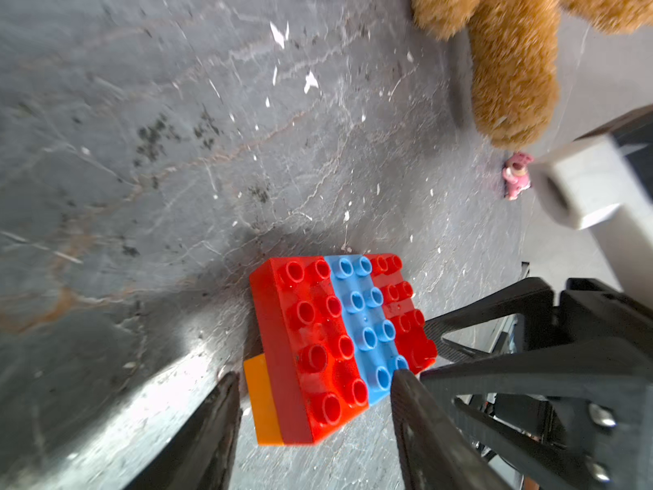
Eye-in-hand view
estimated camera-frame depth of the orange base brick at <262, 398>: 11.3 cm
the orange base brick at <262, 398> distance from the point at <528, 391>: 10.6 cm
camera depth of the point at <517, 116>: 24.8 cm
